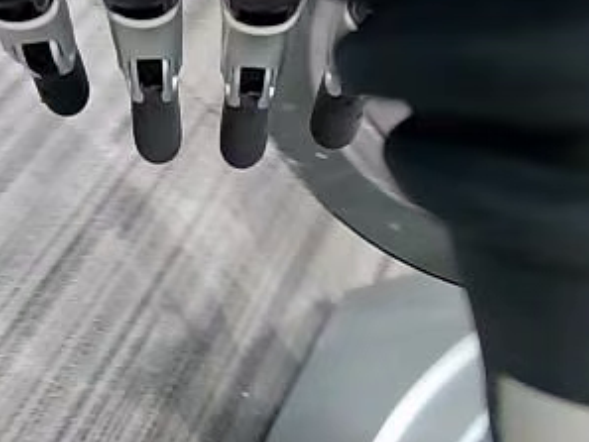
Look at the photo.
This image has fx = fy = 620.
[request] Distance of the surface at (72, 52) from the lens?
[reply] 15.3 cm
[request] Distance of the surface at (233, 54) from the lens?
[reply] 16.0 cm
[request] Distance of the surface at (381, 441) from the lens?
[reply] 52.7 cm
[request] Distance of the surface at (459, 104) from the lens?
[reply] 7.1 cm
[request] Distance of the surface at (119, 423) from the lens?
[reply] 58.0 cm
